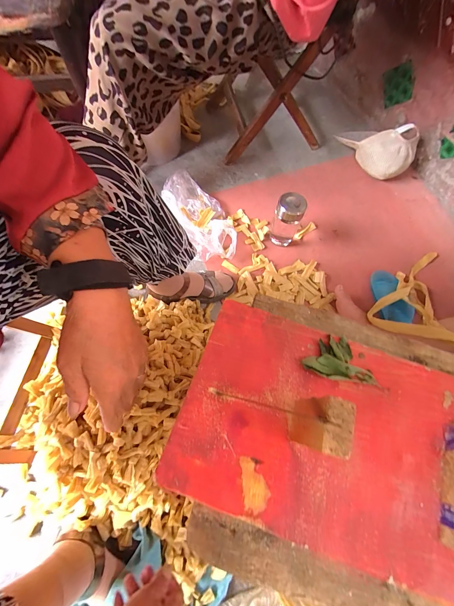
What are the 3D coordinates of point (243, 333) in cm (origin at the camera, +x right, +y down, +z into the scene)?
(1.6, 2.9, 25.7)

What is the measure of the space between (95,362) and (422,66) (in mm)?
1197

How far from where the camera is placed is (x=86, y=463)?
18.85 inches

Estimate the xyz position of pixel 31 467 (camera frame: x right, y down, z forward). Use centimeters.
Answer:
(-41.0, 34.4, 55.9)

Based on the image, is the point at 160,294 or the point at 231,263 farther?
the point at 231,263

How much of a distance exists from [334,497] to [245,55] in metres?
0.74

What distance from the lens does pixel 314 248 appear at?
82.0cm

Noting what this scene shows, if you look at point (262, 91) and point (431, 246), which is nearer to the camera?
point (431, 246)

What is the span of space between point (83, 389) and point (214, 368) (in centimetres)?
12.2

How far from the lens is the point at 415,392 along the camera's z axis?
245 millimetres

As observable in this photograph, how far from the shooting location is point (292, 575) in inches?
7.85

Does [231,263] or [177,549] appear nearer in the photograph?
[177,549]

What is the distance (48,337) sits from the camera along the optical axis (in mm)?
590

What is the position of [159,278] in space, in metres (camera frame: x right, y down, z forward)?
(-0.138, -0.050, 0.547)

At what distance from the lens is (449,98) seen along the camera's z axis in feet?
2.75

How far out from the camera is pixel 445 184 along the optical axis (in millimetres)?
893

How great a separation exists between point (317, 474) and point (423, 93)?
1208 millimetres

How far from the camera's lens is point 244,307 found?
0.27m

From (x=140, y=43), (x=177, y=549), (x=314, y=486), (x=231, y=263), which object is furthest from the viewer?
(x=231, y=263)

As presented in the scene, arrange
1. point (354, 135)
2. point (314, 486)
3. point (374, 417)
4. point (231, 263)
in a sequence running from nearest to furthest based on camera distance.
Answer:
point (314, 486) < point (374, 417) < point (231, 263) < point (354, 135)

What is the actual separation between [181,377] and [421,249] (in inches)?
31.92

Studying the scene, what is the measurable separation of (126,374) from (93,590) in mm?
474

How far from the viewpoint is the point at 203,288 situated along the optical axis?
0.70 meters
